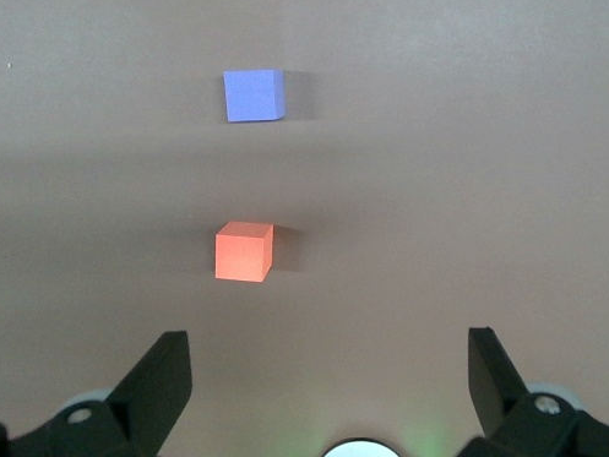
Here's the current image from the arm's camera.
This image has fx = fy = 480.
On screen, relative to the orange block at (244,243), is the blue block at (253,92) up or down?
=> up
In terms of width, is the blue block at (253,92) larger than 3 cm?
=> yes
